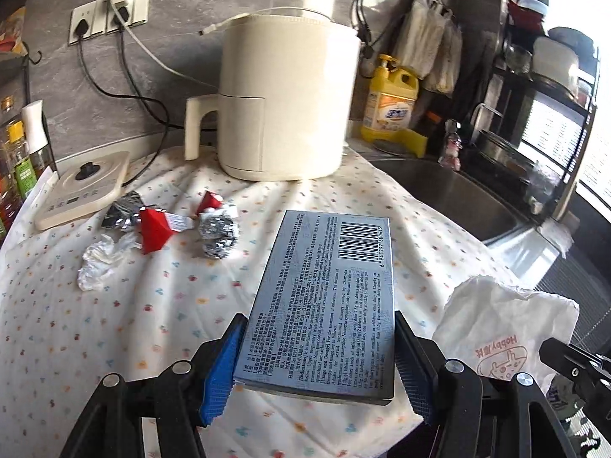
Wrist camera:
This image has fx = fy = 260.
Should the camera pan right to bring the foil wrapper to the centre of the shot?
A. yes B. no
B
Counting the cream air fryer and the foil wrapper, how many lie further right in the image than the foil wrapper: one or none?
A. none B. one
B
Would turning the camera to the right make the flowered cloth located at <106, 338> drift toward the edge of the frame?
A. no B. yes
B
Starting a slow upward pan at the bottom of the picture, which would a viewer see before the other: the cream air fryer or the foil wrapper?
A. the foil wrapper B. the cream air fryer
A
